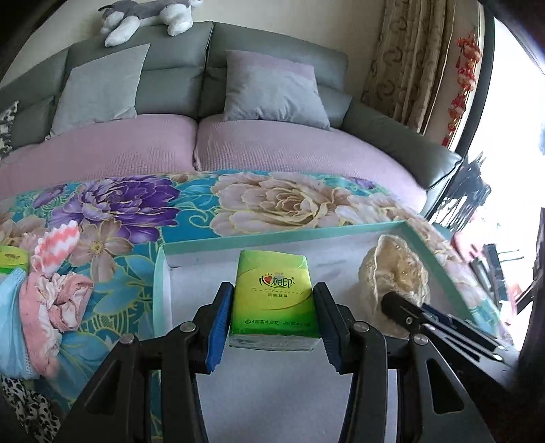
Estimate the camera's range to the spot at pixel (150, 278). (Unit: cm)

Depth: 15.6cm.

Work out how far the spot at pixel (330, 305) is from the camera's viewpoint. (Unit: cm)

9.2cm from the camera.

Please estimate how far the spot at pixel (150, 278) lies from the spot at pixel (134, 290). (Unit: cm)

I'd say 1.9cm.

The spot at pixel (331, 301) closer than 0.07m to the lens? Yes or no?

No

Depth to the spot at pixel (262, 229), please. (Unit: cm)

Roughly 23.0cm.

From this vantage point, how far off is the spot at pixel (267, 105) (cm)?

Estimated at 60.8cm.

